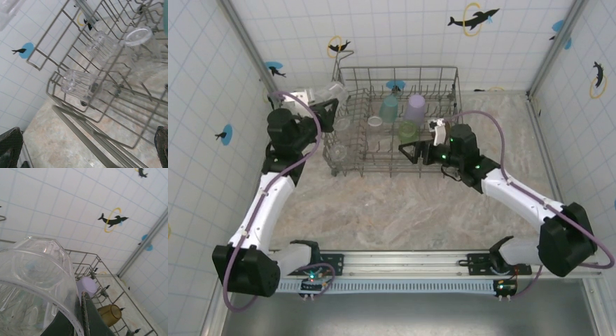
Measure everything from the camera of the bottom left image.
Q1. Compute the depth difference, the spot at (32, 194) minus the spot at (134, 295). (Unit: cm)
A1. -50.5 centimetres

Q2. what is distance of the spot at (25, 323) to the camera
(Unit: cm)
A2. 13.0 centimetres

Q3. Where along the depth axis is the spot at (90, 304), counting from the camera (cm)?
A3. 7.4 centimetres

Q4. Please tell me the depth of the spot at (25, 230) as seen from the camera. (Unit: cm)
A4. 48.1 centimetres

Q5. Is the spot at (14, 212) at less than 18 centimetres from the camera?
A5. nope

